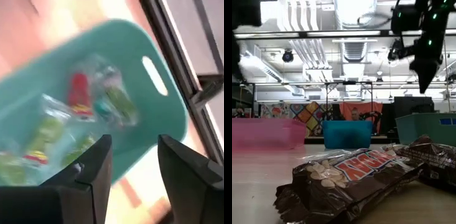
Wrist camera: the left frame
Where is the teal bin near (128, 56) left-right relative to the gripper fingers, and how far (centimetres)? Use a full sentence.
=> The lateral shift required before the jaws line up with the teal bin near (128, 56) is 0.3cm to the left.
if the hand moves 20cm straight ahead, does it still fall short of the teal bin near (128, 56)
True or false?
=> False
